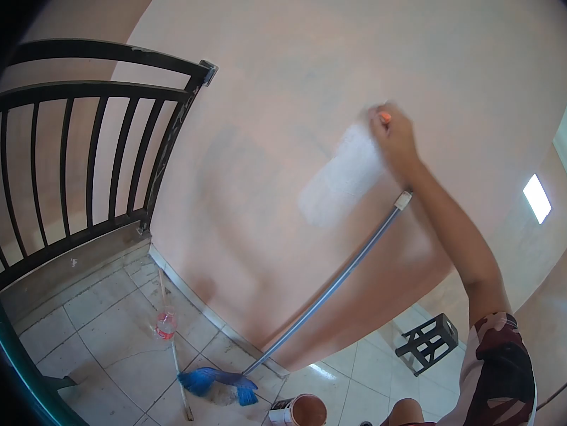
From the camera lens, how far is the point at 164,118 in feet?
1.99

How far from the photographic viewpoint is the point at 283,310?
700 mm

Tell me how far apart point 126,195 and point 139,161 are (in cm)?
15.5

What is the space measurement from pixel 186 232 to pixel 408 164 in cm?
77.4

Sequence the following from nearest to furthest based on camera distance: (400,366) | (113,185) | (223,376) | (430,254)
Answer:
(430,254)
(113,185)
(223,376)
(400,366)

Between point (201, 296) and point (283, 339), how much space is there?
1.503 feet

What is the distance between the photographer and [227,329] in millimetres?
855

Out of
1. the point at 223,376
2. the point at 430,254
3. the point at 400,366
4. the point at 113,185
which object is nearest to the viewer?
the point at 430,254

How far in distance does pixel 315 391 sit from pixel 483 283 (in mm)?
1007

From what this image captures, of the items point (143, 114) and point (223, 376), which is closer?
point (143, 114)

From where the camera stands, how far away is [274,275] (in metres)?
0.68

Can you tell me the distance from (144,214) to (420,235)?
102.5cm

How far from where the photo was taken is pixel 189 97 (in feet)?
2.01

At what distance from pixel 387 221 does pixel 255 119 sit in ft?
1.41

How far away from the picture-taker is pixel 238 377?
63.9cm

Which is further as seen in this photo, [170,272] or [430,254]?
[170,272]

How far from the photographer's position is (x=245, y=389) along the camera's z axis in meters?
0.65

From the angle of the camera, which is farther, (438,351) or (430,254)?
(438,351)

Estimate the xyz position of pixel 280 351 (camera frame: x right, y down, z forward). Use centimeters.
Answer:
(-2.6, 56.5, 76.9)

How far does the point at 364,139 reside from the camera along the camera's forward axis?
46.8 cm

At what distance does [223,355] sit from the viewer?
79.7 centimetres

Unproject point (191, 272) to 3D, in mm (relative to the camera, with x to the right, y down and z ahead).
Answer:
(-394, 246, 841)

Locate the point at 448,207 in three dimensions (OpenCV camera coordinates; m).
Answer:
(0.275, -0.010, 0.290)
